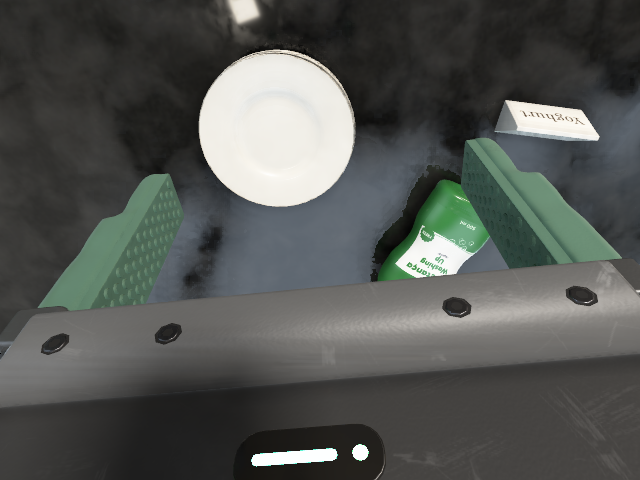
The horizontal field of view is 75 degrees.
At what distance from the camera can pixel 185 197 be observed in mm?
453

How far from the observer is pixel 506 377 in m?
0.059

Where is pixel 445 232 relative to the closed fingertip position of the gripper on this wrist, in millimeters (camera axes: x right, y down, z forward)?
(130, 16, 266)

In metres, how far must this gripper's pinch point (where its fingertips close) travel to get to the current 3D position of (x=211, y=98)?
0.238

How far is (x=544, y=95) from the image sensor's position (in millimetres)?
406

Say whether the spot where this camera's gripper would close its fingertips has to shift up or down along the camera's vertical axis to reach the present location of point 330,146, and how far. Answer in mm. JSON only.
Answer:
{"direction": "up", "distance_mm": 63}

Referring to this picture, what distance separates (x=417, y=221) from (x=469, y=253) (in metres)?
0.065

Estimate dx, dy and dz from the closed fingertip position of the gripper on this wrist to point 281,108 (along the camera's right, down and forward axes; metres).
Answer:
(-0.033, -0.094, 0.209)

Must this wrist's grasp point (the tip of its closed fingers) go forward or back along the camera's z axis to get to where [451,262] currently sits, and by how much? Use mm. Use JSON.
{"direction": "forward", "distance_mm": 288}

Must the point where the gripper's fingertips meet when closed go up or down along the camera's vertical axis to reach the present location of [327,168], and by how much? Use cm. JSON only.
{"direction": "up", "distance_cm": 4.5}

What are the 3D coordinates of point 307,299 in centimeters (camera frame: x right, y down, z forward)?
(-0.2, 1.1, 7.7)

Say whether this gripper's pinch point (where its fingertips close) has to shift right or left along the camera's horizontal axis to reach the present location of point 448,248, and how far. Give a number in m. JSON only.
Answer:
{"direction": "right", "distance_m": 0.136}

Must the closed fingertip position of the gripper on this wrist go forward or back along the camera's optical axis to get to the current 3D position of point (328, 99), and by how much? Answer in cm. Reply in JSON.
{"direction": "forward", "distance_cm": 20.1}

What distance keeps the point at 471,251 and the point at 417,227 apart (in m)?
0.062

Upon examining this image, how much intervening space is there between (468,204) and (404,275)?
10.3 centimetres

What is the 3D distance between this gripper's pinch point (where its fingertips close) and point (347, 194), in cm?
29.7

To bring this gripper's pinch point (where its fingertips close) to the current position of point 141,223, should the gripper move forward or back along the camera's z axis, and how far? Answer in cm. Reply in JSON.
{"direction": "back", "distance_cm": 3.0}

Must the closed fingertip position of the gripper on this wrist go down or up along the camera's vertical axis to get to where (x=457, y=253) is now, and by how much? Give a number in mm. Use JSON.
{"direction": "down", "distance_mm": 38}

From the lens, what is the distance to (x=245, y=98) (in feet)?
1.187

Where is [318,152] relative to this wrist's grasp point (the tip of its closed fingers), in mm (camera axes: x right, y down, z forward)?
(0, -58, 228)
